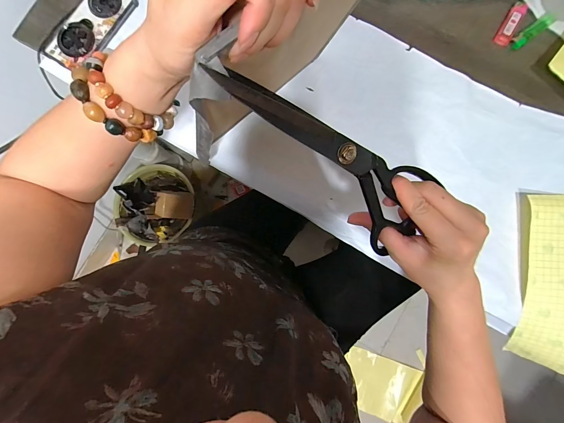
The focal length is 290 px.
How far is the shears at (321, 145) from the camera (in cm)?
22.6
